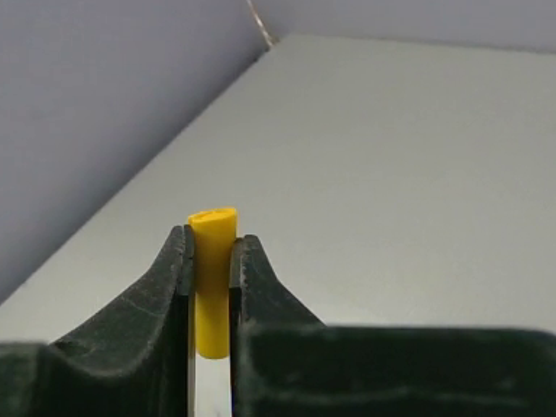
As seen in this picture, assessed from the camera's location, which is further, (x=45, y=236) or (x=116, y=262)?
(x=45, y=236)

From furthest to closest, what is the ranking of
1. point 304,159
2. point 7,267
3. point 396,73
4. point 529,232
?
1. point 7,267
2. point 396,73
3. point 304,159
4. point 529,232

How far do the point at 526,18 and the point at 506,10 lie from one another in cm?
2.3

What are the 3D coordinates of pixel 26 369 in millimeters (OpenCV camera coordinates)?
(-15, 9, 33)

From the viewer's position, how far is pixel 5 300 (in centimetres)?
78.6

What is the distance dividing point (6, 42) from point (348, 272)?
1.685 feet

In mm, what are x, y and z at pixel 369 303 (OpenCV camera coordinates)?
(80, 83, 511)

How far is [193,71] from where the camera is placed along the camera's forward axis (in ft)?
2.94

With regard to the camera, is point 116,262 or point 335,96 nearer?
point 116,262

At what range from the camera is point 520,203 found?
0.52 meters

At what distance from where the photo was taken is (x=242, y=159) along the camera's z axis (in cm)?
73.3

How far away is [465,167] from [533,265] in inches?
5.32

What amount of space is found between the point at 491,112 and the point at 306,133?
219 millimetres

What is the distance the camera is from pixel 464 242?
0.52m

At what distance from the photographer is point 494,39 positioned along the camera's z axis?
679 mm

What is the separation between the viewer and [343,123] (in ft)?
2.30

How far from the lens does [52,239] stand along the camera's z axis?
2.662 feet

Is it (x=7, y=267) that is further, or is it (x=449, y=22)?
(x=7, y=267)

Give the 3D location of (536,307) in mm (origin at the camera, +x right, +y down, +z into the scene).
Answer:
(197, 75, 449)

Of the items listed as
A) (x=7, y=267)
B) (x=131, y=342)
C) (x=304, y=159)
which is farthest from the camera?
(x=7, y=267)

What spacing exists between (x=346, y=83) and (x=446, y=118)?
16.8cm

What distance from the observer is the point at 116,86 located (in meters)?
0.81

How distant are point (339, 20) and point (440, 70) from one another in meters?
0.20
